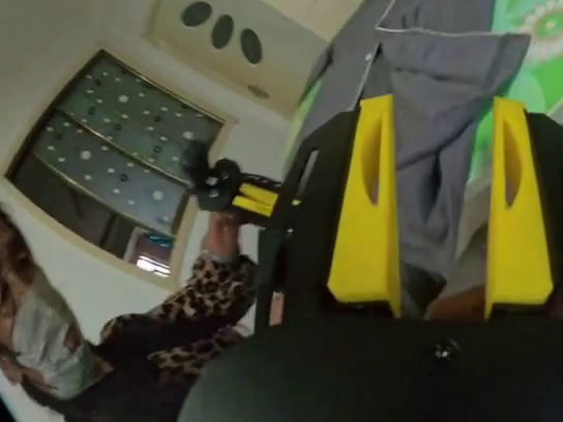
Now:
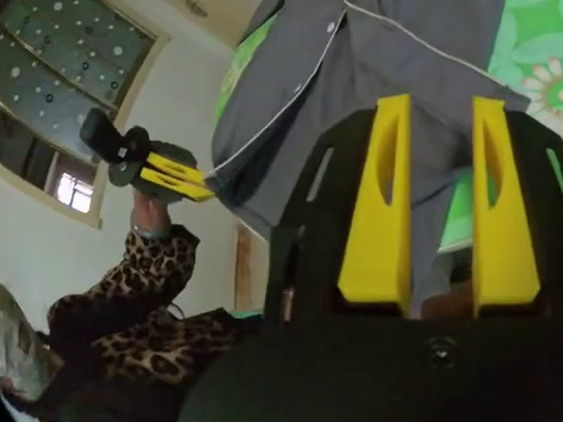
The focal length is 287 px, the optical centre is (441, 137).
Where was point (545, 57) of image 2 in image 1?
[532, 6]
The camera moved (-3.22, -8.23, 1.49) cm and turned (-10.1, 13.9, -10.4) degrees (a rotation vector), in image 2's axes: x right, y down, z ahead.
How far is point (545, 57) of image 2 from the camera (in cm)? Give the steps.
Same point in image 1: (532, 6)
Lens distortion: too large to triangulate
Depth ≈ 21.1 cm
